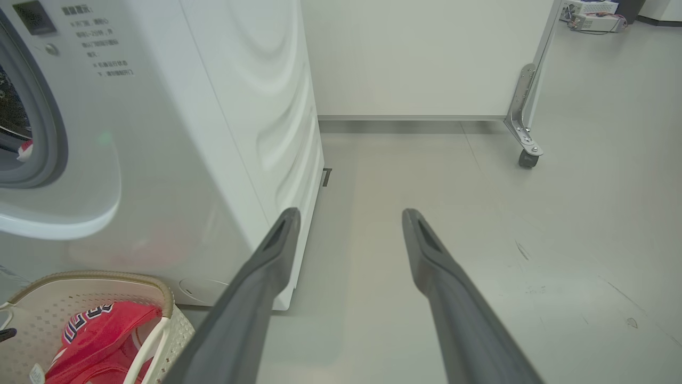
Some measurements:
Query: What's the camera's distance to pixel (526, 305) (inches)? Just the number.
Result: 18.8
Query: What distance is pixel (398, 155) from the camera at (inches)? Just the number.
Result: 33.9
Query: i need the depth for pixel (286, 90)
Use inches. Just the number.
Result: 18.2
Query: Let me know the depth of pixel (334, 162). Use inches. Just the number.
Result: 33.8
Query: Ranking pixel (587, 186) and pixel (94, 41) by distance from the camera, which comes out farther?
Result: pixel (587, 186)
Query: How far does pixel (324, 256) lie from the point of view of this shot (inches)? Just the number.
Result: 23.5
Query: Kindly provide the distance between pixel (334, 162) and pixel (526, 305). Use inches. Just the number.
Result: 24.7
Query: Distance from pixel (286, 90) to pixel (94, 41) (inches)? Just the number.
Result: 12.5
